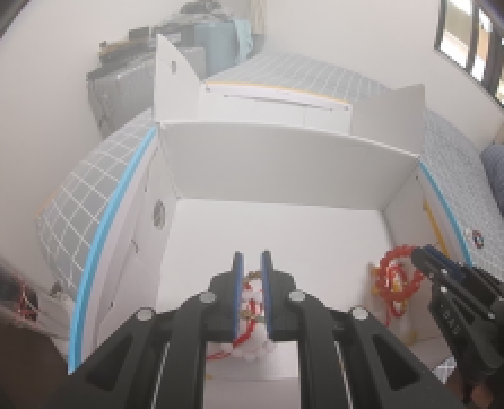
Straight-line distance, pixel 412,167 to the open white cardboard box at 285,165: 0.184 m.
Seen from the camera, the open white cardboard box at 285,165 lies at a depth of 0.228 m.
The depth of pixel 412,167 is 0.213 m.
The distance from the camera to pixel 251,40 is 0.815 m.
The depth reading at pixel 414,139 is 0.213 m.
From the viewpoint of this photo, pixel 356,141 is 0.198 m away.
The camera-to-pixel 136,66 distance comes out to 0.446 m.
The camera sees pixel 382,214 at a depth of 0.287 m.
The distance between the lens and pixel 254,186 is 0.256 m.
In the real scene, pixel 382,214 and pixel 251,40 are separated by 1.048 m, point to point.
